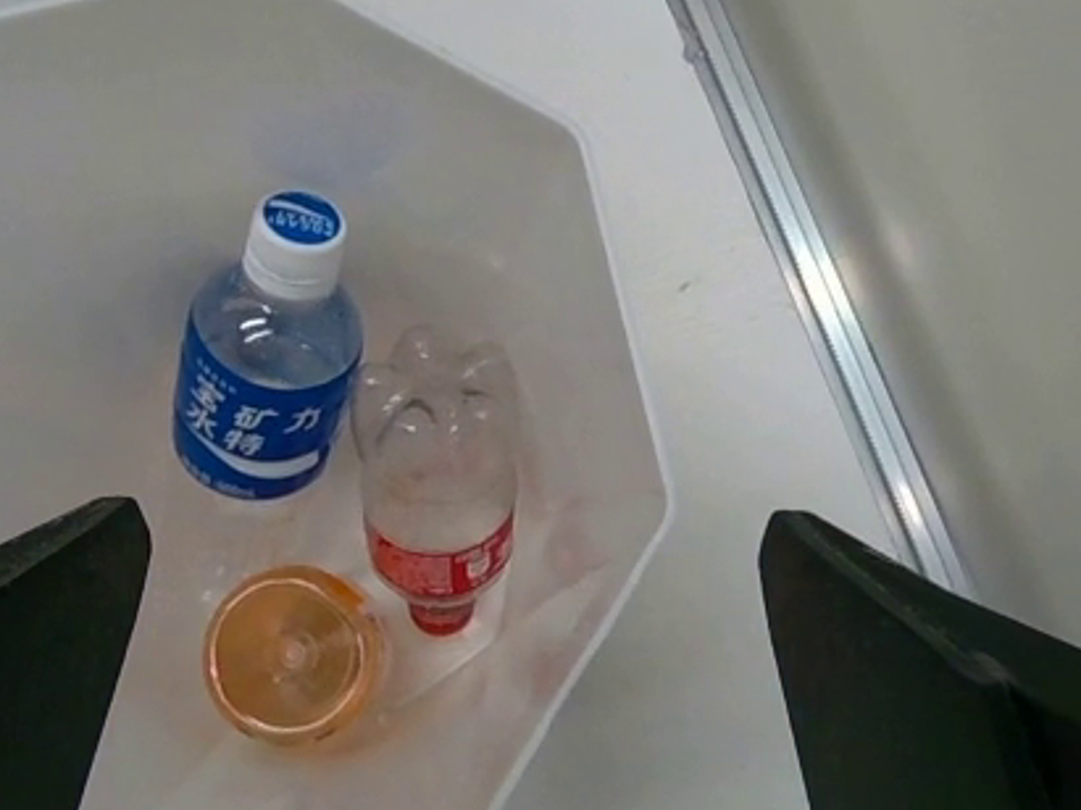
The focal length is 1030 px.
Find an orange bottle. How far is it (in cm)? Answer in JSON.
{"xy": [293, 656], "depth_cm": 38.4}
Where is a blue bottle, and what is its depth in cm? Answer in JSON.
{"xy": [266, 366], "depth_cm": 33.3}
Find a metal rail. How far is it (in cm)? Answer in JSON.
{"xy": [787, 222], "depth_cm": 53.8}
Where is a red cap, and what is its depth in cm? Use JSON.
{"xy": [443, 619], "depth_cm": 45.8}
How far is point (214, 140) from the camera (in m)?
0.288
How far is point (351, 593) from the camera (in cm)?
39.0
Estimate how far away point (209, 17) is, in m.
0.246
